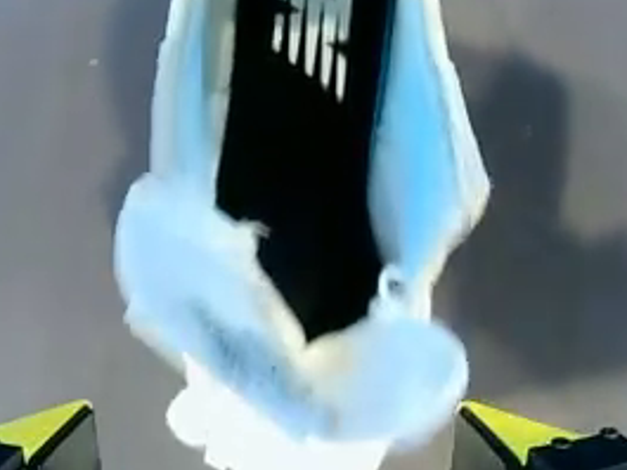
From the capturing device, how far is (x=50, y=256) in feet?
0.762

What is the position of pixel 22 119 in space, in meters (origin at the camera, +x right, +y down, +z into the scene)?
(-0.144, -0.057, 0.214)

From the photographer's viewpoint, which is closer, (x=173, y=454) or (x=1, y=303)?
(x=1, y=303)

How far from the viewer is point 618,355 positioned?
0.255m

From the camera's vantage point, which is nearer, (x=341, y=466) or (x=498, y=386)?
(x=341, y=466)

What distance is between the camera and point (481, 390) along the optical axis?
0.842 ft

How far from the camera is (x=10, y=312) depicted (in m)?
0.241

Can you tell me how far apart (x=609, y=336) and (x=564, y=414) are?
0.179 ft

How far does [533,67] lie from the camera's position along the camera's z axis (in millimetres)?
214

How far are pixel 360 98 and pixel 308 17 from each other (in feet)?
0.116

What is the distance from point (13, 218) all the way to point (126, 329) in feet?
0.277

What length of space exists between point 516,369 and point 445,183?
17.4 cm

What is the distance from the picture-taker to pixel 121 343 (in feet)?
0.805

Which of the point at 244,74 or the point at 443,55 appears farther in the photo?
the point at 244,74

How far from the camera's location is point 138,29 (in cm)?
20.6

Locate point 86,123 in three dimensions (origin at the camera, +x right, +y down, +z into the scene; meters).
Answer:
(-0.107, -0.053, 0.216)

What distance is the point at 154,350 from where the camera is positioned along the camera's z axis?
0.246 meters

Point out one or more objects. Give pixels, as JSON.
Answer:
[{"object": "tongue", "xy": [282, 379]}]
